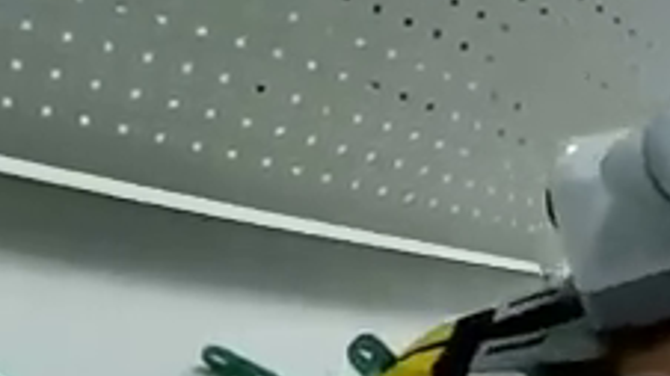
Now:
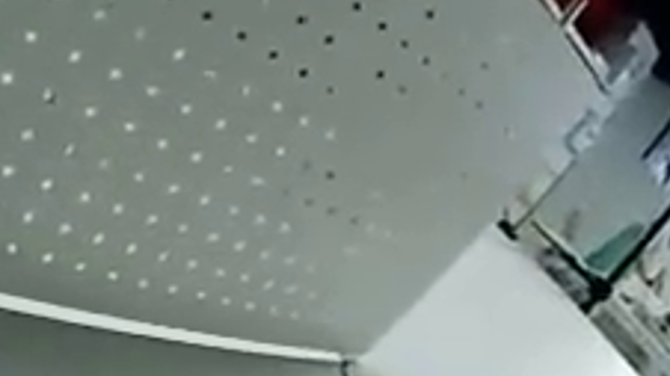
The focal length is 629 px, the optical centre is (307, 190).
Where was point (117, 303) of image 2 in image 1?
[329, 207]
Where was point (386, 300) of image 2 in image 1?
hidden
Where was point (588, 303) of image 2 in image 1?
out of view
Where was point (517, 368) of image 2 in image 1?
out of view
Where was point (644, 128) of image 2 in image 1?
out of view
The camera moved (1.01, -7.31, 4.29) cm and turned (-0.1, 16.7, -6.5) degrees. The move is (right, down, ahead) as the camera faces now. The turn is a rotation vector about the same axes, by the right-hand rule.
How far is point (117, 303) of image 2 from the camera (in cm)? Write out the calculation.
Match in image 1: (329, 207)
Lens distortion: too large to triangulate
Depth by eye ≈ 42.2 cm
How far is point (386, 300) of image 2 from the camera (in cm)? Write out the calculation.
Match in image 1: hidden, so can't triangulate
Depth by eye ≈ 58.5 cm
